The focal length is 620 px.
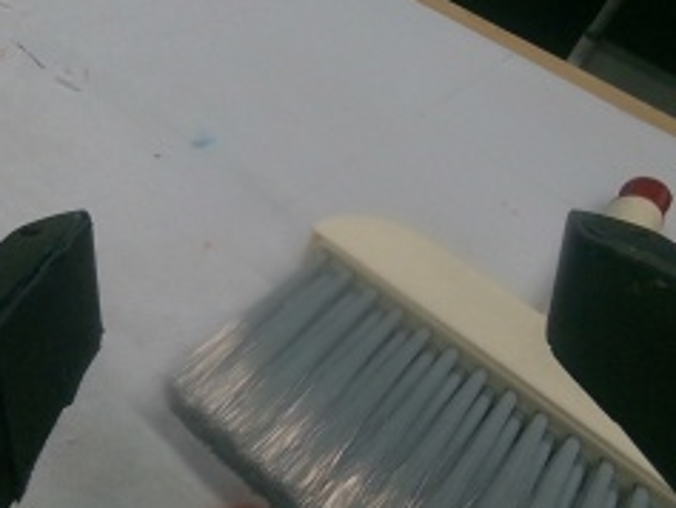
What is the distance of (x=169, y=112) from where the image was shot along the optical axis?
0.832 ft

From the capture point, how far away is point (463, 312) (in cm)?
19.3

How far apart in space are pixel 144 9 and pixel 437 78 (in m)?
0.169

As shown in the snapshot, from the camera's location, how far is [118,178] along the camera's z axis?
0.214 meters

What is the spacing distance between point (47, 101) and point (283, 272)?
11.9 cm

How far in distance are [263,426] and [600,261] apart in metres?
0.104

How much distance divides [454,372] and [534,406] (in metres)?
0.024

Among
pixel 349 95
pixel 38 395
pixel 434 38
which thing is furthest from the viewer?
pixel 434 38

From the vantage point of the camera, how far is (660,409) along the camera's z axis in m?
0.081

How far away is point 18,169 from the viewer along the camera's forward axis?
201 mm

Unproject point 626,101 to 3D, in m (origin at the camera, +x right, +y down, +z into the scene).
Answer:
(0.217, -0.116, 0.489)

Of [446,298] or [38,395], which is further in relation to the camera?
[446,298]

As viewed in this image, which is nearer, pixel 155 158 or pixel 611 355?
pixel 611 355

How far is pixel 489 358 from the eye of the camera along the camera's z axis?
18.5 cm

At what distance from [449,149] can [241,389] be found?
0.593 ft

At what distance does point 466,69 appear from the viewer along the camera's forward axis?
38.5 centimetres

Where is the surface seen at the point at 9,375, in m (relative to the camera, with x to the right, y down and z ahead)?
(-0.036, 0.014, 0.066)

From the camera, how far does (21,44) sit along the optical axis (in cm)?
25.3

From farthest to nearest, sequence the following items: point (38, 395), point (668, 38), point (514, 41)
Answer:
point (668, 38), point (514, 41), point (38, 395)

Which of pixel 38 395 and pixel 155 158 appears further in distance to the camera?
pixel 155 158

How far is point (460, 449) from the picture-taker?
7.02 inches

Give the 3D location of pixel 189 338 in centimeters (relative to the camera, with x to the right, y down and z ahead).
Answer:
(-4.3, 2.4, 17.8)

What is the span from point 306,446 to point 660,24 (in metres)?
1.650
